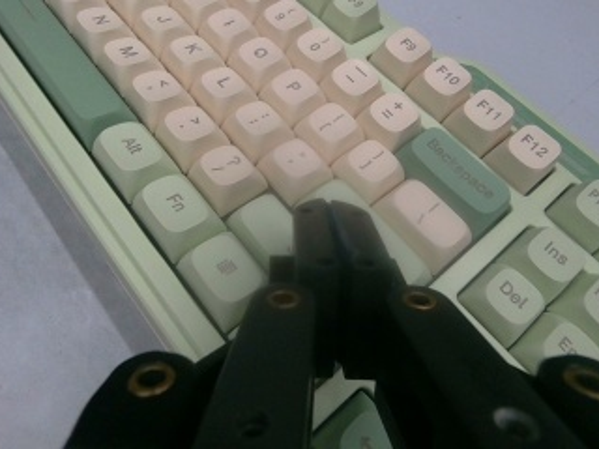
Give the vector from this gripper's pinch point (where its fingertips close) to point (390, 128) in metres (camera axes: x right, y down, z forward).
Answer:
(0.022, -0.038, 0.019)

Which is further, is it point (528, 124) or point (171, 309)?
point (528, 124)

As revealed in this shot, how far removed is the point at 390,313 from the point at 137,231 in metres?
0.07

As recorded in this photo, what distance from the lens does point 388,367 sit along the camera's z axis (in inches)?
2.84

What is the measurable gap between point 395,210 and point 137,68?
0.309 ft

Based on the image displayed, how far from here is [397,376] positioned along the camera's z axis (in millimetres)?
68

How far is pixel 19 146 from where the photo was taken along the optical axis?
142mm

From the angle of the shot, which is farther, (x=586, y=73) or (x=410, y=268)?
(x=586, y=73)

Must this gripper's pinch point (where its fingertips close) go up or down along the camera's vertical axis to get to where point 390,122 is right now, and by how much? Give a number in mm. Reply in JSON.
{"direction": "up", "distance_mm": 40}

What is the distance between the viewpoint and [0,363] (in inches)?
4.26

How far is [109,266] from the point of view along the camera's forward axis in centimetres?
11.9

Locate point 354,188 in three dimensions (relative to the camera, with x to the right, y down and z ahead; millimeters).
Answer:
(17, -11, 125)

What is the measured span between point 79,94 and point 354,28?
10.1 centimetres

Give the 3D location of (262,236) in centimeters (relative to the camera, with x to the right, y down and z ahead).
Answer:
(-1.0, 0.3, 10.9)

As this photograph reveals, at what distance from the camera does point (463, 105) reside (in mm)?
139

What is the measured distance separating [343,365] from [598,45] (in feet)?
0.91

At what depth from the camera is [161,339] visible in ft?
0.36

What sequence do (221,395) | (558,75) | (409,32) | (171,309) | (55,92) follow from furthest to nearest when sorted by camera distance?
1. (558,75)
2. (409,32)
3. (55,92)
4. (171,309)
5. (221,395)

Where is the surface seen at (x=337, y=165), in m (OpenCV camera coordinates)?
(0.012, -0.018, 0.127)

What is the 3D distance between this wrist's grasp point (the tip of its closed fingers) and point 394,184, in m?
0.03

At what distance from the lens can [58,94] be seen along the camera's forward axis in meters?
0.12

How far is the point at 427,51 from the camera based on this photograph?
0.484ft

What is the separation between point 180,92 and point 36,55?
49mm

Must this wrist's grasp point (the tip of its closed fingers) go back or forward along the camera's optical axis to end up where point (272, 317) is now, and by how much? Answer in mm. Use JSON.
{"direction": "back", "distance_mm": 45}

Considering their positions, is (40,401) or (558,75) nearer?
(40,401)

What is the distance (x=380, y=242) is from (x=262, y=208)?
0.132ft

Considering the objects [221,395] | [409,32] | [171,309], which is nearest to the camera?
[221,395]
